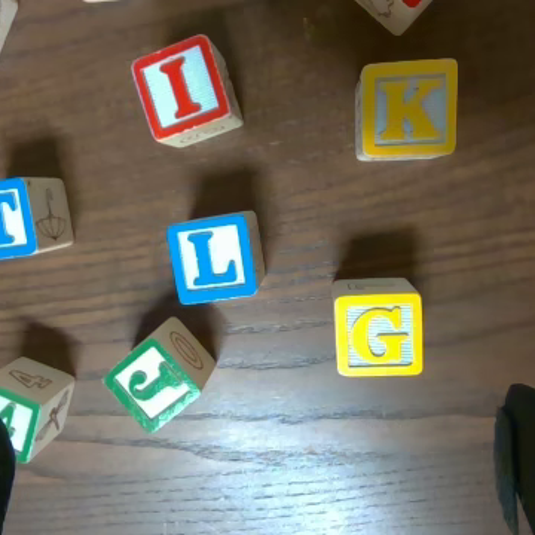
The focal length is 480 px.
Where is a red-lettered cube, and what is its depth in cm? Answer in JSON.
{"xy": [182, 80], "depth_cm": 16.9}
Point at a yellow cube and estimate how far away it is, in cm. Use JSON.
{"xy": [378, 303], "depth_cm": 17.0}
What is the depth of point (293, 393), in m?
0.212
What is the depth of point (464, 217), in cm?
18.9
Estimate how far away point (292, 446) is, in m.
0.217
